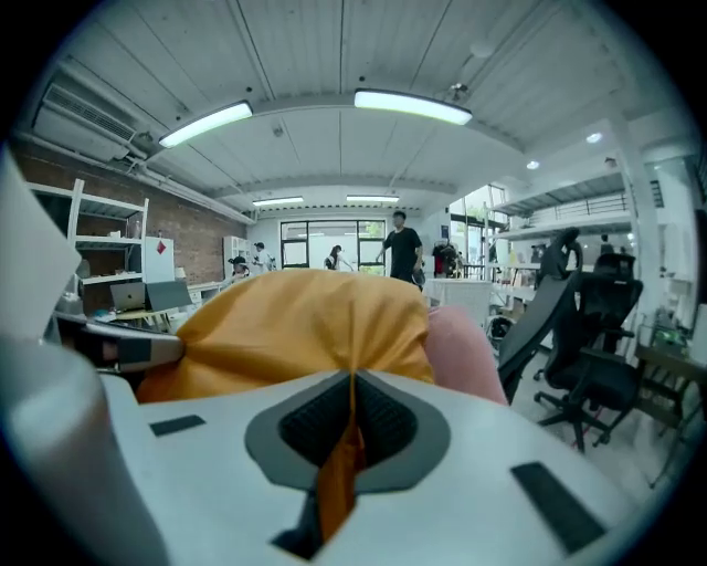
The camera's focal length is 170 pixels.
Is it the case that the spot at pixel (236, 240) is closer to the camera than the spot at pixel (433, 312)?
No
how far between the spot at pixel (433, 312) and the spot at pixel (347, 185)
Roughly 3.45 m in a straight line.
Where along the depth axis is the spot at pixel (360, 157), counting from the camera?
That's 2.44 m.
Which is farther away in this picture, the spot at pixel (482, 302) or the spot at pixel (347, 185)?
Probably the spot at pixel (347, 185).
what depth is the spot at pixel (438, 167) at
The camera is 2.55 m from the spot at pixel (438, 167).
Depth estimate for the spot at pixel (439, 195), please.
3.62 m, roughly.
